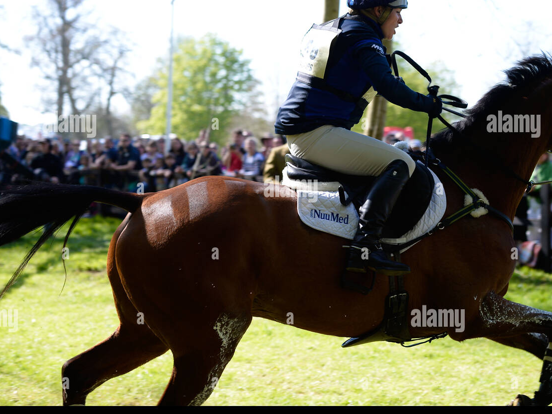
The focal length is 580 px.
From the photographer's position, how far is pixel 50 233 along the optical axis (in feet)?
12.4

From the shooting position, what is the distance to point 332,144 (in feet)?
12.1

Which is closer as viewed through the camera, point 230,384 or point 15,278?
point 15,278

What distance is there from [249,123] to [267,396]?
5307 centimetres

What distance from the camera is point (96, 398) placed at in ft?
15.8

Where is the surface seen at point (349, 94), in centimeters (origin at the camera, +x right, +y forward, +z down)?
(48, 372, -73)

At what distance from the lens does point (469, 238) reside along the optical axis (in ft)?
12.5

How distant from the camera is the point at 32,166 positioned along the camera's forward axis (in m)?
15.4

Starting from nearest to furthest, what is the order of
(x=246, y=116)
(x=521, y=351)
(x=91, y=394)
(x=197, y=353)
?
(x=197, y=353) → (x=91, y=394) → (x=521, y=351) → (x=246, y=116)

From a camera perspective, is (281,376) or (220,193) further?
(281,376)

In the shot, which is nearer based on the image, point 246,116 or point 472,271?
point 472,271

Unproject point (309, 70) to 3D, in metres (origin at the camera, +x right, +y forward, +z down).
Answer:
(0.21, 3.71, -0.87)

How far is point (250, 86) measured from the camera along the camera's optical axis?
1714 inches

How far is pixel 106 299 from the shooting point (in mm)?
8773

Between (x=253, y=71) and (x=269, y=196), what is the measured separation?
39.6m

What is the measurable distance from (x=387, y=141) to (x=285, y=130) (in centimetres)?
837

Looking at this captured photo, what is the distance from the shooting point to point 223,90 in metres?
42.4

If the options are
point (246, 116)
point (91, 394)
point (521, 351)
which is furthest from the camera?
point (246, 116)

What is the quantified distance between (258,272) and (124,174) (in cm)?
1333

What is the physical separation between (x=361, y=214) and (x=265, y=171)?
5554 millimetres

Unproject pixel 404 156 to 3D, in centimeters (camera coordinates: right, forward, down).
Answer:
(82, 369, -32)

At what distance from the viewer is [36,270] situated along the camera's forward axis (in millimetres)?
10793

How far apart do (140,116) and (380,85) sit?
67.4 m
